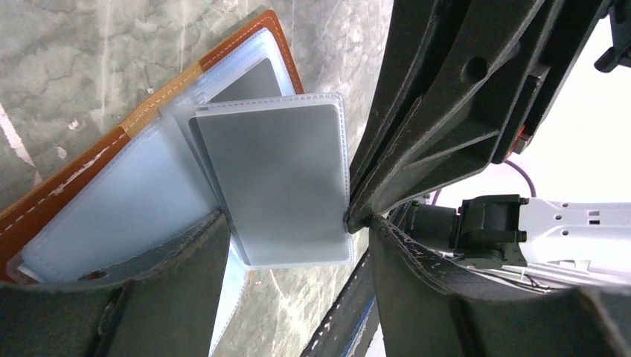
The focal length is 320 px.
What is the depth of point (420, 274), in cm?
7.9
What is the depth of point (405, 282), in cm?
8.9
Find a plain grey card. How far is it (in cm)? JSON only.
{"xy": [272, 140], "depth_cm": 11.8}
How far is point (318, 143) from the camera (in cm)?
11.8
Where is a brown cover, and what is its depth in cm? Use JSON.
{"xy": [31, 212], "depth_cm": 8.9}
